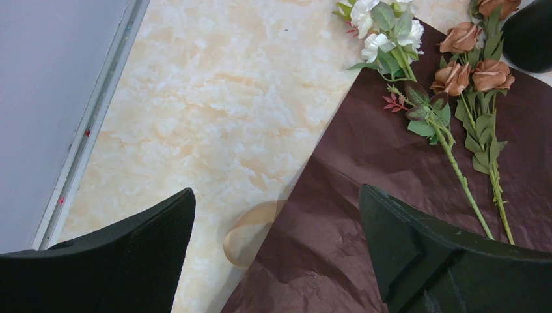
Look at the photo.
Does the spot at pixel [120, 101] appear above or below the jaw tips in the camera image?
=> above
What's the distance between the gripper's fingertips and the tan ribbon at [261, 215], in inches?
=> 7.8
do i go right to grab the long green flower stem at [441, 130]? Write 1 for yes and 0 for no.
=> 1
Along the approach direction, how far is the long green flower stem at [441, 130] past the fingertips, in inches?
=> 6.8
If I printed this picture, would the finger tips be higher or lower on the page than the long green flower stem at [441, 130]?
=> lower
